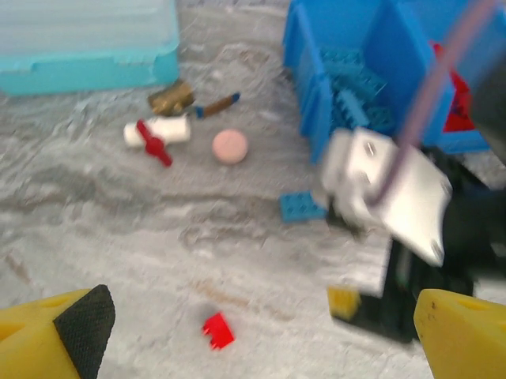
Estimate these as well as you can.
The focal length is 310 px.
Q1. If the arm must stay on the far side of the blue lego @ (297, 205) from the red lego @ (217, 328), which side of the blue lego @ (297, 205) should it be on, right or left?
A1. right

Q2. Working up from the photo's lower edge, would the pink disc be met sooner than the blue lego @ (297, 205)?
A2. no

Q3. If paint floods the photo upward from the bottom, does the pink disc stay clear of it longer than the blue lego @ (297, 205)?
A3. yes

